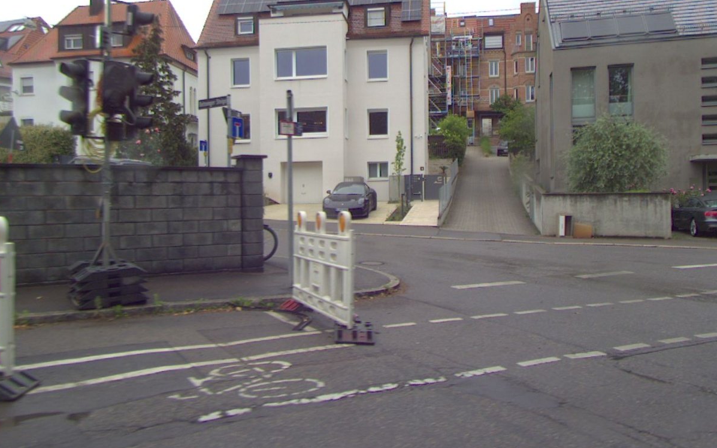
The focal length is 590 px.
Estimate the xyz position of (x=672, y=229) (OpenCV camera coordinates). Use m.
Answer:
(11.34, 0.16, 21.71)

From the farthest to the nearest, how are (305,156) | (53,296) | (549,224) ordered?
1. (305,156)
2. (549,224)
3. (53,296)

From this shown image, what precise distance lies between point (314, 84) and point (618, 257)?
20.1 m

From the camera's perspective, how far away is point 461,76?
65462 mm

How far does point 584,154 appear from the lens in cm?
2408

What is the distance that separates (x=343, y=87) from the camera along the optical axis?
104 ft

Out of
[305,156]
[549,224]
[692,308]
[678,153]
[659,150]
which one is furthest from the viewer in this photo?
[305,156]

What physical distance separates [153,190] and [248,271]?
199 centimetres

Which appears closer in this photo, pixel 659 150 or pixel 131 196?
pixel 131 196

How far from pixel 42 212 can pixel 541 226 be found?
16753 millimetres

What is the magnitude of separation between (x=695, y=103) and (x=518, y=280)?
21513 millimetres

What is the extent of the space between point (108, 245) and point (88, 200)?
151cm

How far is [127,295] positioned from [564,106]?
2512cm

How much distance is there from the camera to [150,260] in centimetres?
940

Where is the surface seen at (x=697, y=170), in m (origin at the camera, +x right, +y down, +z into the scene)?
(15.26, -2.32, 26.96)

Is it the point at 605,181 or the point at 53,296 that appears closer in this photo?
the point at 53,296

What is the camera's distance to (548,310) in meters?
7.79

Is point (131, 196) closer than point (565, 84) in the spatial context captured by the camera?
Yes

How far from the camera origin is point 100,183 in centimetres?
750

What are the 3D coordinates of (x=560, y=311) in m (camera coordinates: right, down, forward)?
(2.60, 1.07, 7.72)

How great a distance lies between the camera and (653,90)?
27.2 m

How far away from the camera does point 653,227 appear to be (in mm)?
20484

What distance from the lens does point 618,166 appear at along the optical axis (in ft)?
78.7
